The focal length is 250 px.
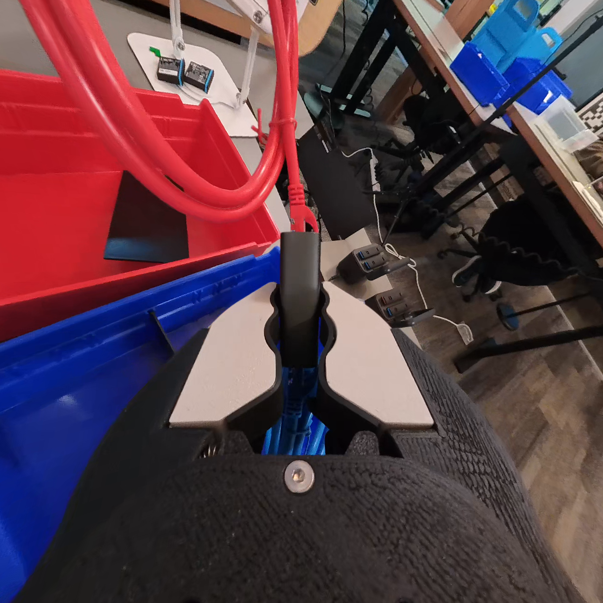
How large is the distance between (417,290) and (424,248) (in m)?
0.442

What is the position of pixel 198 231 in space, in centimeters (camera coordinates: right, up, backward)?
(-14.6, 9.9, -35.8)

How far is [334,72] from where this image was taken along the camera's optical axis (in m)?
2.313

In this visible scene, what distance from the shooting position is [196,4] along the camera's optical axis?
501 millimetres

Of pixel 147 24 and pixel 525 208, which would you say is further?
pixel 525 208

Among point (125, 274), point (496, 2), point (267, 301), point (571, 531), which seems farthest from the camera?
point (496, 2)

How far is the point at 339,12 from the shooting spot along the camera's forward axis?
284.8 cm

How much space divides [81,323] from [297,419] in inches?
6.84

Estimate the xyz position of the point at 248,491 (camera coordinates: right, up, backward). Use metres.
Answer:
(-0.010, -0.036, -0.048)

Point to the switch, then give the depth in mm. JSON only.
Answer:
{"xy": [299, 293], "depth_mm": 110}

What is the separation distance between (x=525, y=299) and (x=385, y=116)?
2.250 metres

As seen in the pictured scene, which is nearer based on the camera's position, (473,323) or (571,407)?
(473,323)

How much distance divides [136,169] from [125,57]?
1.839 ft

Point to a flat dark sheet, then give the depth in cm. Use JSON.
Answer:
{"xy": [147, 222], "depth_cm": 28.7}

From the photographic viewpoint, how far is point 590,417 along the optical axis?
2.179m

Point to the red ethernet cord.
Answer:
(182,182)

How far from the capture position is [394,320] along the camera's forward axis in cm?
41.2

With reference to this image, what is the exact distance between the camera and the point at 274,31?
0.105 meters

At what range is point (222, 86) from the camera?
0.493 m

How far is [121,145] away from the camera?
0.066 m

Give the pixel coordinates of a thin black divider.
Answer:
(161,329)
